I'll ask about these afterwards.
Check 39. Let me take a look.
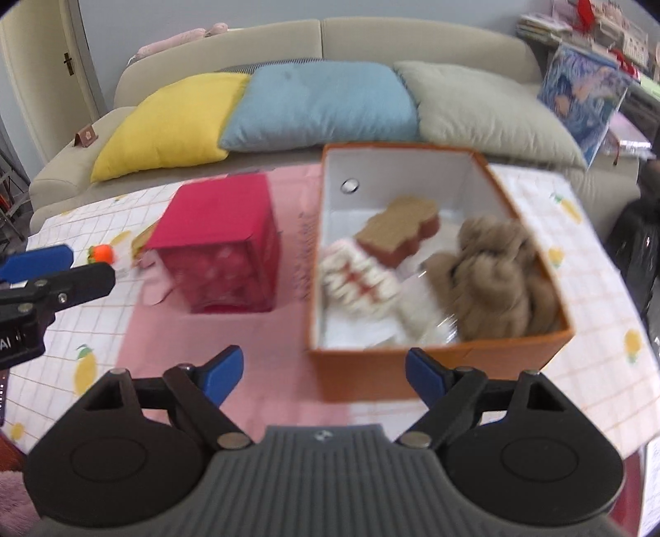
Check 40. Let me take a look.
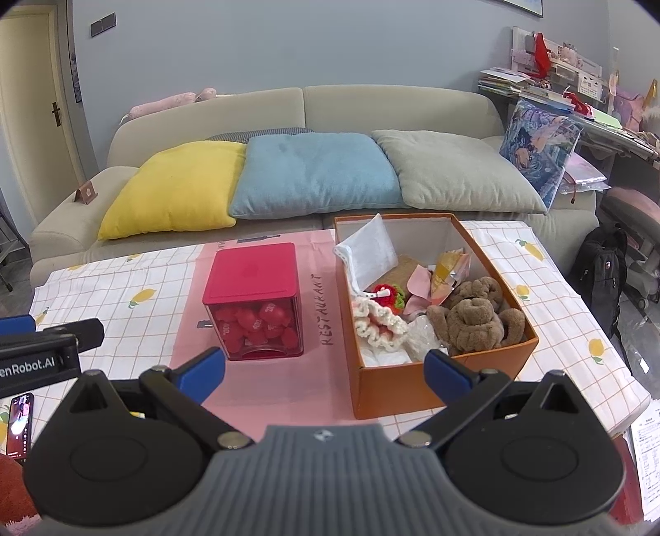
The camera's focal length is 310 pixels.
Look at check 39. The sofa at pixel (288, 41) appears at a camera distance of 0.947 m.
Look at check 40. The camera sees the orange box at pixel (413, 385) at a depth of 0.309 m.
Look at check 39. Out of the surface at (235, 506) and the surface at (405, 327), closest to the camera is the surface at (235, 506).
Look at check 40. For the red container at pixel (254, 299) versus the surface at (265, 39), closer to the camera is the red container at pixel (254, 299).
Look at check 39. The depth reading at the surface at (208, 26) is 0.986 m.
